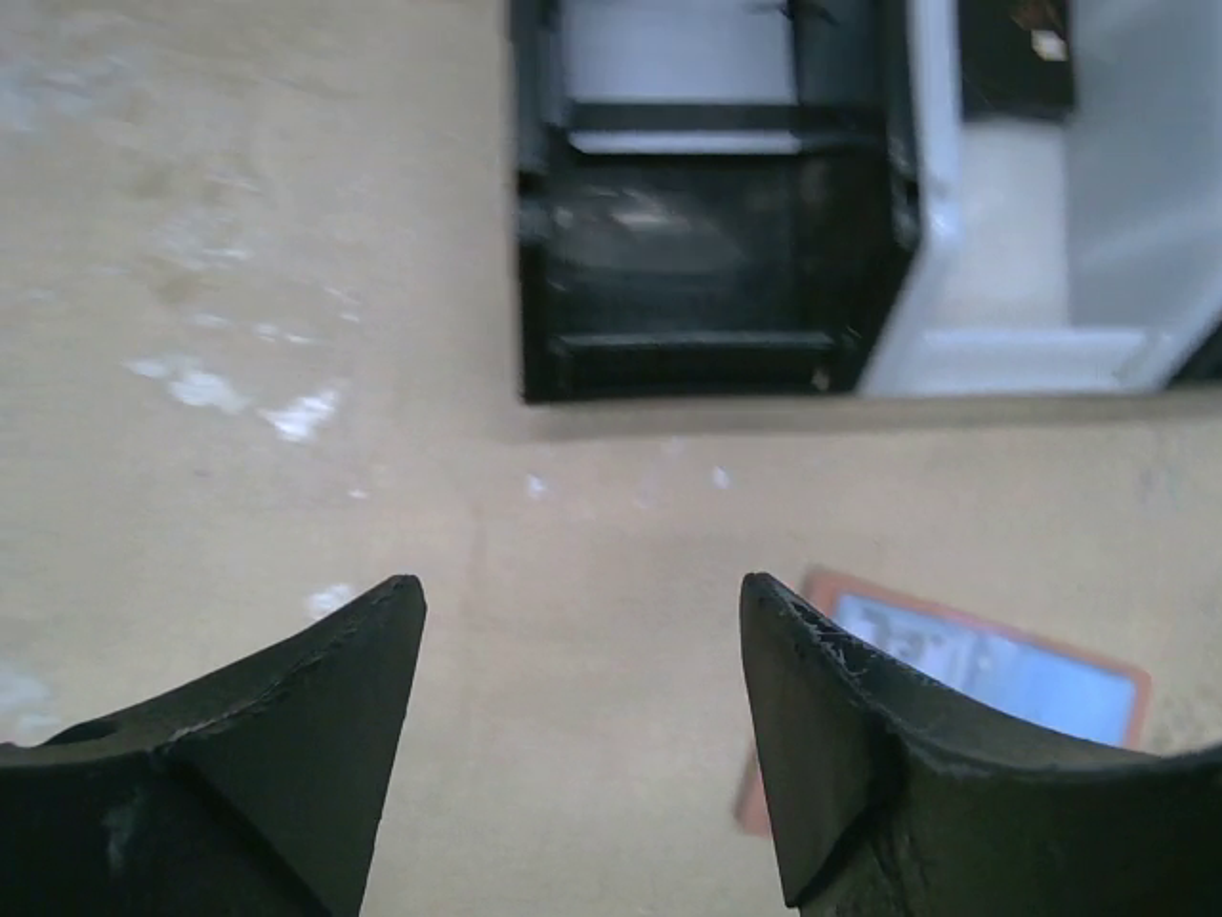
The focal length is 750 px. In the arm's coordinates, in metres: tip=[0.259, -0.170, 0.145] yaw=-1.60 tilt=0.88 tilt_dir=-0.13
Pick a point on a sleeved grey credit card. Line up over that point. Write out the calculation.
Sleeved grey credit card: at (1024, 679)
Spot straight below the gripper: (550, 546)
Gap right in the picture ≈ 0.195 m
Gap up in the picture ≈ -0.055 m
Picture right, in the arm's axes = (cos(yaw), sin(yaw)) = (cos(-1.60), sin(-1.60)) = (-0.029, -1.000)
Picture up, in the arm's axes = (-sin(yaw), cos(yaw)) = (1.000, -0.029)
Move = gap right · picture right + gap up · picture up = 0.195 · (-0.029, -1.000) + (-0.055) · (1.000, -0.029) = (-0.061, -0.193) m
Goal = tip + move = (0.259, -0.170) + (-0.061, -0.193) = (0.198, -0.363) m
Distance to move = √((-0.061)² + (-0.193)²) = 0.202 m
Already lined up (within 0.02 m)? 0.202 ≥ 0.02, so no
